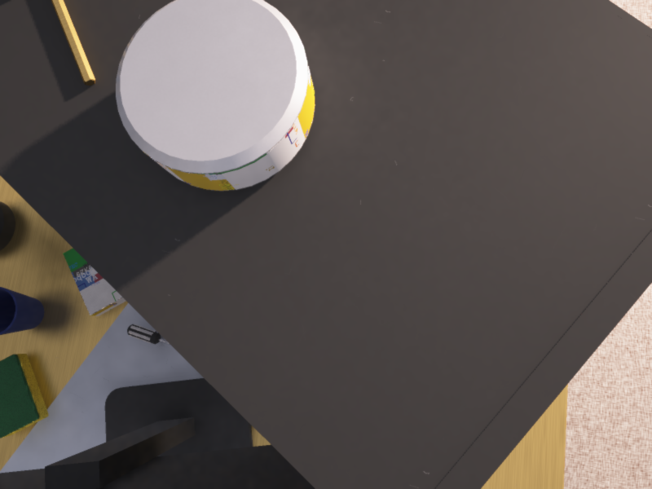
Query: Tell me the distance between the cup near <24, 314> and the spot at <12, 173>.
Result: It's about 600 millimeters.
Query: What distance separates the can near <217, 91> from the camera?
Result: Close to 217 millimeters.
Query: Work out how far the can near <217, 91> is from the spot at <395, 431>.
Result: Just about 163 millimeters.
